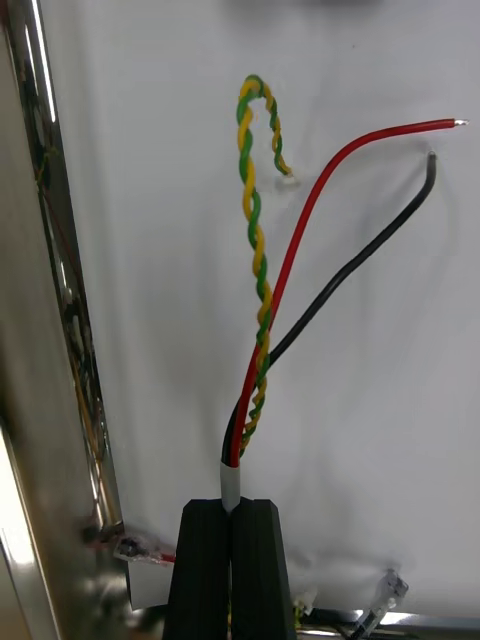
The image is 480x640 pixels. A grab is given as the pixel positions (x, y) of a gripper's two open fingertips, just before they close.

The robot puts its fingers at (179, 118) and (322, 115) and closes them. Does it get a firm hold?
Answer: Yes

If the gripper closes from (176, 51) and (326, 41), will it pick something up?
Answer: No

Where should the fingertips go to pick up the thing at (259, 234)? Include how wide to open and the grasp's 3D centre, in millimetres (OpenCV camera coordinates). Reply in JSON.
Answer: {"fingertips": [[188, 147], [305, 142]], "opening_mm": 29, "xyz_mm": [4, -43, 97]}

